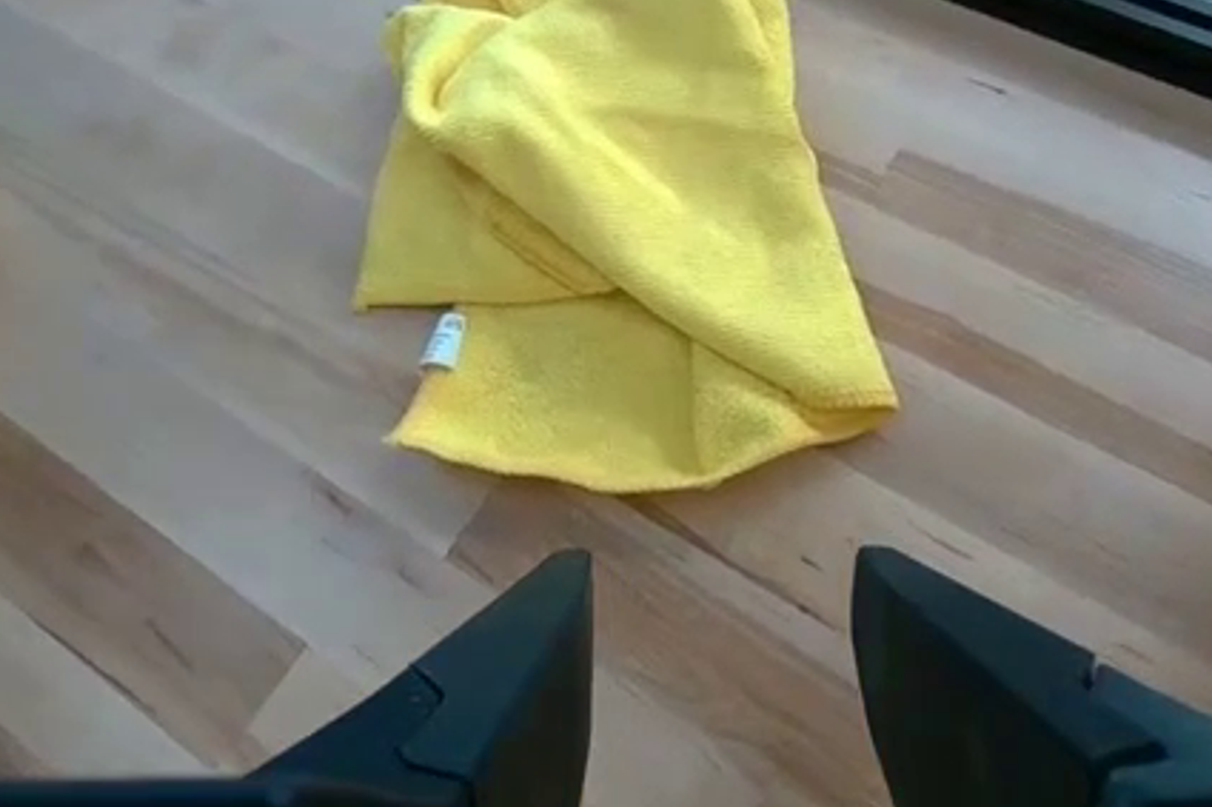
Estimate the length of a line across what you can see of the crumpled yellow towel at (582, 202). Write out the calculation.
Real size ≈ 15.9 cm
Edges: (360, 265), (805, 140)
Size in the image = √((805 - 360)² + (265 - 140)²) = 462 px
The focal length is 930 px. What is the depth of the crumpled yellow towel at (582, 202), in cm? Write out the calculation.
Depth = focal length · real size / size in the image = 930 · 15.9 / 462 = 32.0 cm
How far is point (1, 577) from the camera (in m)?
0.30
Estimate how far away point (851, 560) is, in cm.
27.6
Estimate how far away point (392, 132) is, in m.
0.35
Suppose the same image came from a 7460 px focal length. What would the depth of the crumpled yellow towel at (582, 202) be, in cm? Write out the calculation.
Depth = focal length · real size / size in the image = 7460 · 15.9 / 462 = 256.7 cm
